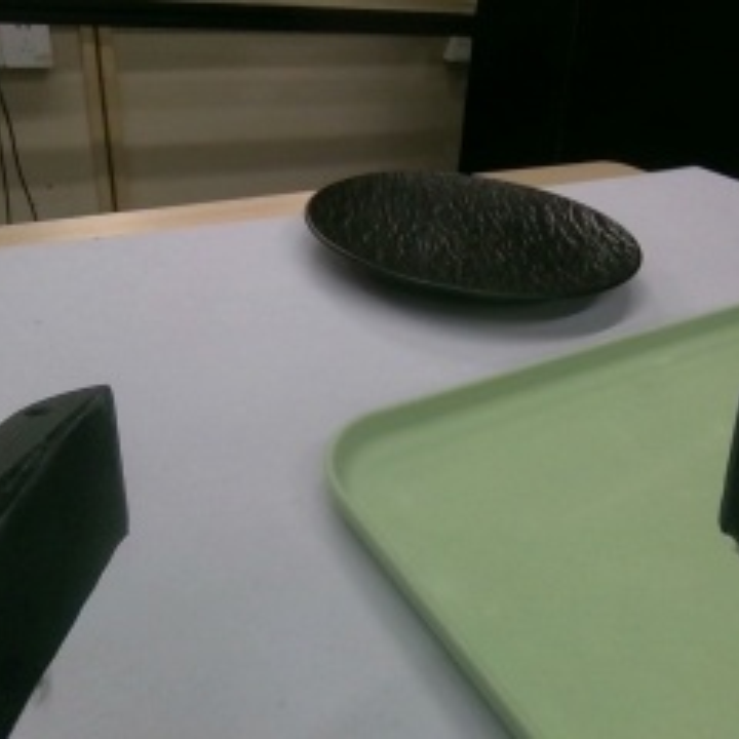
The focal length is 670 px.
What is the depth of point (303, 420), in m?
0.27
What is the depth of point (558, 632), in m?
0.19
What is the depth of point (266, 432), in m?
0.26
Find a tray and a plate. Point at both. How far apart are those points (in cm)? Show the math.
Tray: pixel (528, 484), depth ~ 24.4 cm
Plate: pixel (451, 232), depth ~ 44.4 cm
Offset across the image ~ 13.3 cm
Depth offset = 44.4 - 24.4 = 20.0 cm
Total distance = sqrt(offset across the image**2 + depth offset**2) = sqrt(13.3**2 + 20.0**2) = 24.0 cm
